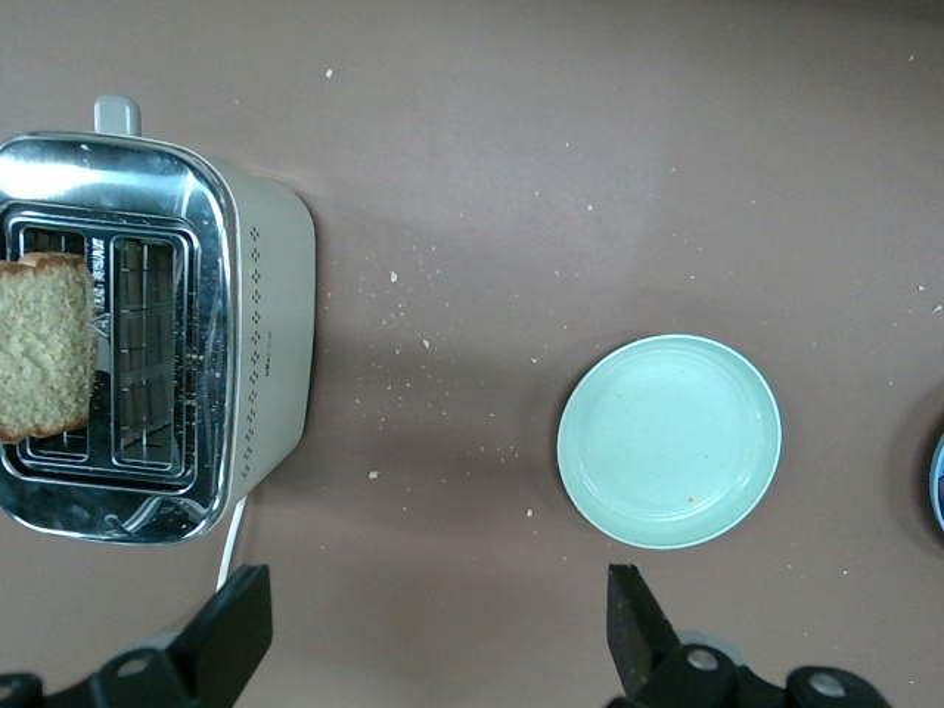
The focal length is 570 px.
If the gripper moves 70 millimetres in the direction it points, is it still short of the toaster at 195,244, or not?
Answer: Yep
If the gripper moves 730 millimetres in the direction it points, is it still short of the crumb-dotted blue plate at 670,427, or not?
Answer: Nope
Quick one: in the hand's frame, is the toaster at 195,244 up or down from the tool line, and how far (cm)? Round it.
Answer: Up 11 centimetres
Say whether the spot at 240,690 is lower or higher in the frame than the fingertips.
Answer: Lower
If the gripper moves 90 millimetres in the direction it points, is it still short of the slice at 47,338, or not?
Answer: Yep
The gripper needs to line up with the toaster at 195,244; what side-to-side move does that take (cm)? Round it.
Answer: Left 15 centimetres
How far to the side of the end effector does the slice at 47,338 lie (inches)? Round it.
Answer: Left 9 inches
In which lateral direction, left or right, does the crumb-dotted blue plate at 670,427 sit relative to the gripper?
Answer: Right
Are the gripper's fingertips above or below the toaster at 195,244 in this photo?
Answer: Below
